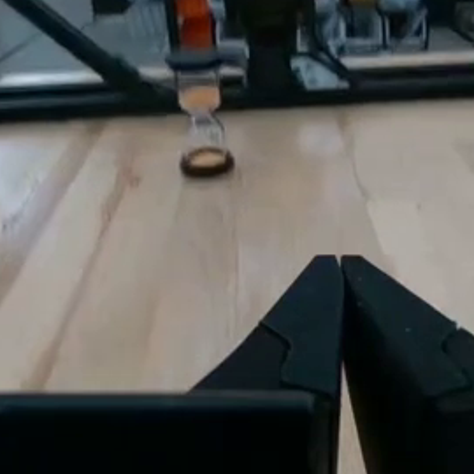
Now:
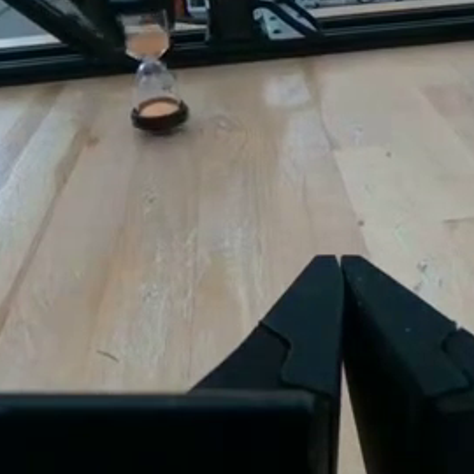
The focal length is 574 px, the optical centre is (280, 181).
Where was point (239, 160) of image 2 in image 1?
[276, 209]
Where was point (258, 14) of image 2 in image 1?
[295, 64]
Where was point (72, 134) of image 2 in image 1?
[115, 173]
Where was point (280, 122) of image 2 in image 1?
[314, 170]
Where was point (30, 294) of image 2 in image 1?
[80, 332]
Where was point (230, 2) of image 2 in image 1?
[269, 52]
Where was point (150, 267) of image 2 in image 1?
[192, 312]
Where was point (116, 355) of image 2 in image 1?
hidden
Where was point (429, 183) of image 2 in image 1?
[459, 242]
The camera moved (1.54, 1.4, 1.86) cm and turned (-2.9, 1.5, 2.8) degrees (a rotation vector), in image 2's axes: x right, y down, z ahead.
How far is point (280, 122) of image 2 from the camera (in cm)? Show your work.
In image 1: (314, 170)
Lens distortion: small
Without the rotation = (314, 170) rotated by (2.9, -1.5, -2.8) degrees = (298, 140)
Shift in x = 298 - 280 = 18 px
Pixels from centre = 298 - 280 = 18 px
Depth = (focal length * move right - pixels from centre * move ahead) / shift = (574 * 1.54 - 18 * 1.86) / 18 = (883.96 - 33.48) / 18 = 850.48 / 18 = 47.2 cm
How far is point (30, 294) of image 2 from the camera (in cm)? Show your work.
In image 1: (80, 332)
Lens distortion: small
Without the rotation = (80, 332) rotated by (2.9, -1.5, -2.8) degrees = (73, 312)
Shift in x = 73 - 30 = 43 px
Pixels from centre = 73 - 280 = -207 px
Depth = (focal length * move right - pixels from centre * move ahead) / shift = (574 * 1.54 - (-207) * 1.86) / 43 = (883.96 - (-385.02)) / 43 = 1268.98 / 43 = 29.5 cm
